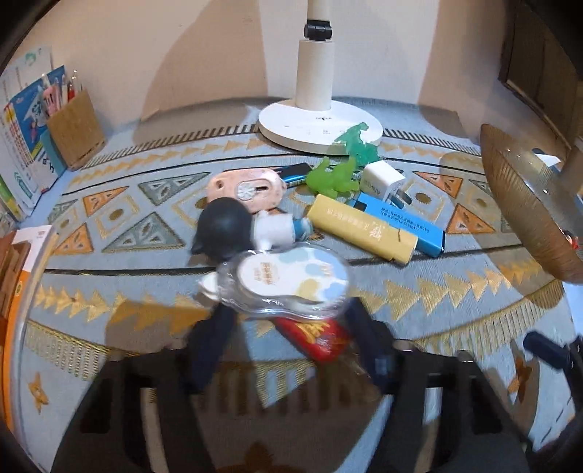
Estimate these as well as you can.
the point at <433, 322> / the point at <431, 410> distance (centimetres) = 5.8
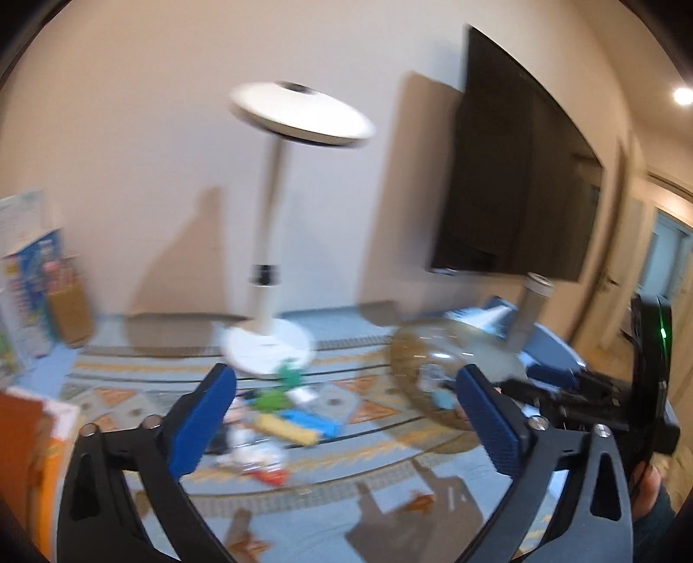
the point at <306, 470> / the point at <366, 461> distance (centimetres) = 7.7
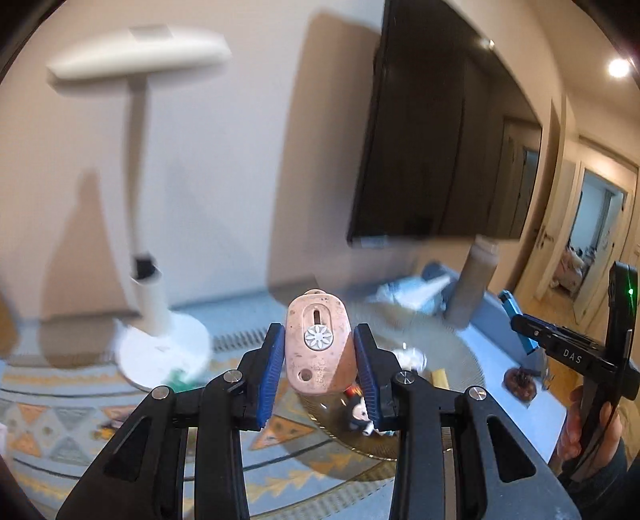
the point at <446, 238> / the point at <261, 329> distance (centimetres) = 42.6
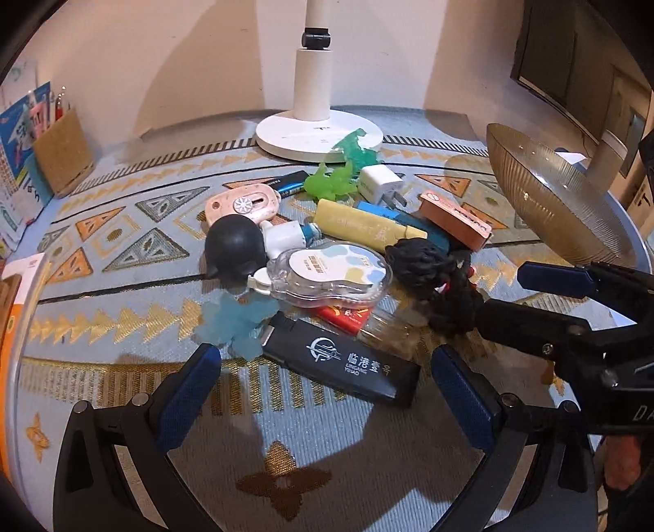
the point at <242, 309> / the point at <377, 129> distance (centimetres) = 28.2
